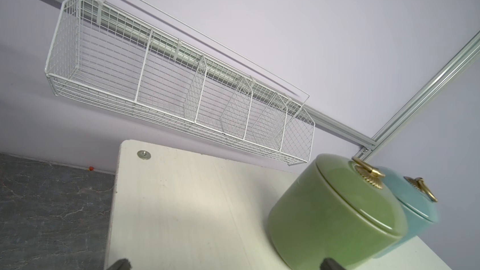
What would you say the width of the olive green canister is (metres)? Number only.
0.094
